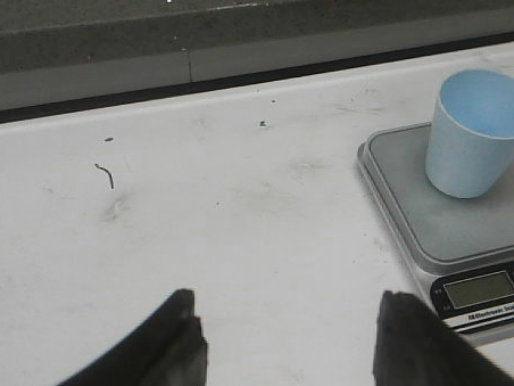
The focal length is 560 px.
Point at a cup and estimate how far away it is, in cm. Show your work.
Location: (487, 113)
Opposite edges: (433, 184), (510, 77)
Size in pixels = √((510 − 433)² + (184 − 77)²) = 132 px
Real size ≈ 9.9 cm
Depth = focal length × real size ÷ size in pixels = 560 × 9.9 ÷ 132 = 42.0 cm
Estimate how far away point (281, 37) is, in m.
0.551
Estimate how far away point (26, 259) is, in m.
0.440
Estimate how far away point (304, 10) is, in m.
0.532
